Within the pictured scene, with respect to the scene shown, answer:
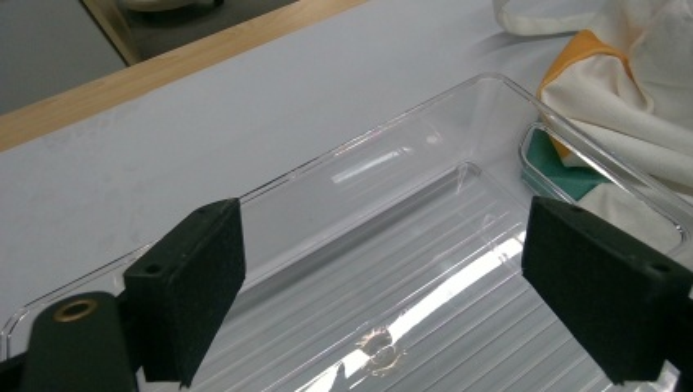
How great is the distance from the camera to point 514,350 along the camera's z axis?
0.18 metres

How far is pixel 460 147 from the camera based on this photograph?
0.867 feet

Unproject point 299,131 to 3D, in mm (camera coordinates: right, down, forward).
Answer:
(-39, -53, 293)

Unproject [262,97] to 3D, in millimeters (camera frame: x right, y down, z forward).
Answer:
(-77, -90, 322)

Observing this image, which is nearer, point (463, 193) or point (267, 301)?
point (267, 301)

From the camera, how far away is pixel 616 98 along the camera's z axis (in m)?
0.20

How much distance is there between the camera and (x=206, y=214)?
90 mm

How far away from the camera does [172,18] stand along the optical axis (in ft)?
5.38

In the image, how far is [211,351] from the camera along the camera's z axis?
0.20 m

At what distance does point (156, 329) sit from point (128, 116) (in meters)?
0.32

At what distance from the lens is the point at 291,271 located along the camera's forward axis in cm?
22.3

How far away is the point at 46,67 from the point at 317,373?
144.7 cm

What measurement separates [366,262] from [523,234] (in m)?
0.10

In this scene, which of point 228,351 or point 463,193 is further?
point 463,193

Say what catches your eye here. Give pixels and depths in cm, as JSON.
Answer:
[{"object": "bag", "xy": [630, 90], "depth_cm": 21.0}]

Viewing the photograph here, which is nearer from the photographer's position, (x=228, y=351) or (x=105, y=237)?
(x=228, y=351)

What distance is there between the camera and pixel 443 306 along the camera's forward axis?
0.661 feet

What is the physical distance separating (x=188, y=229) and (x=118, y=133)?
293 millimetres
